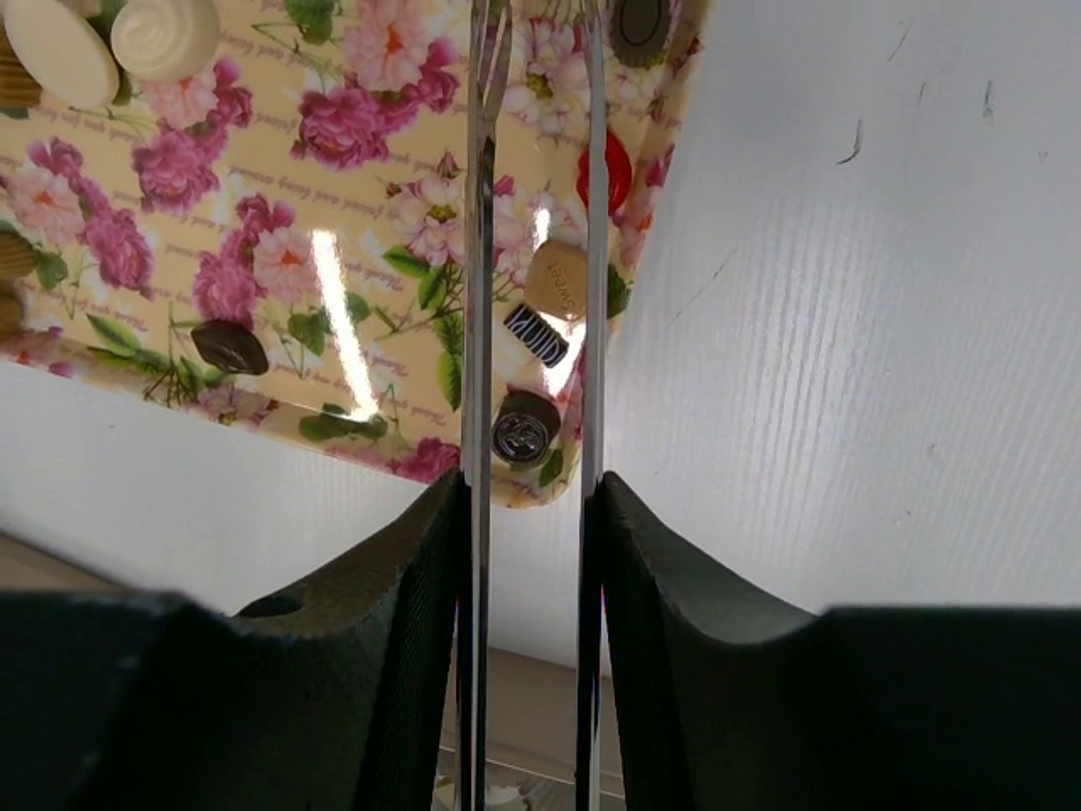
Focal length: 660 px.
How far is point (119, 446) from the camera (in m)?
0.310
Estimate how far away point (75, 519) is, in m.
0.330
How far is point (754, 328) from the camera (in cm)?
24.9
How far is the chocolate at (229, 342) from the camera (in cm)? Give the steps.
Physical span ~ 2.1 cm
Edges: (229, 321), (229, 372)
Span in pixels = 372 - 321 = 51 px
Depth = focal length * physical span / span in pixels = 660 * 2.1 / 51 = 27.2 cm
